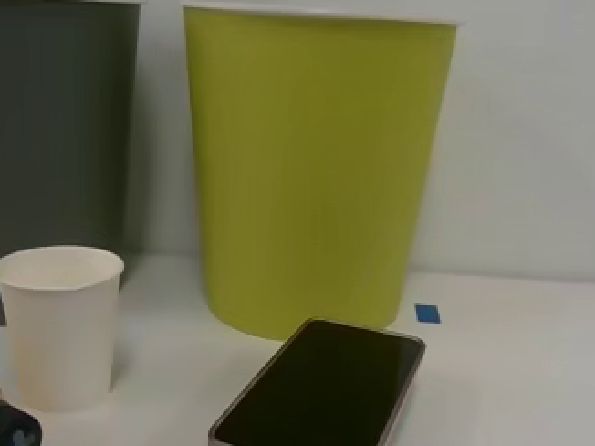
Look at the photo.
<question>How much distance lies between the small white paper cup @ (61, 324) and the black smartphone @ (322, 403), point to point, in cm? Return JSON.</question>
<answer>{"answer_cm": 14.9}</answer>
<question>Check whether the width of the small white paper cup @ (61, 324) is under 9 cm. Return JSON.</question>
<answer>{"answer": true}</answer>
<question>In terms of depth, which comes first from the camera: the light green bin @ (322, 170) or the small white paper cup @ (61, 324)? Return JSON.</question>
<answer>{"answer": "small white paper cup"}</answer>
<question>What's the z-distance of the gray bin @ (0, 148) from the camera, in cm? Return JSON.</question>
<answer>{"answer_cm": 46.4}</answer>
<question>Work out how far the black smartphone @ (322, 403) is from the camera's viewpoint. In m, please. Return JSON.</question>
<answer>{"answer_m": 0.374}</answer>
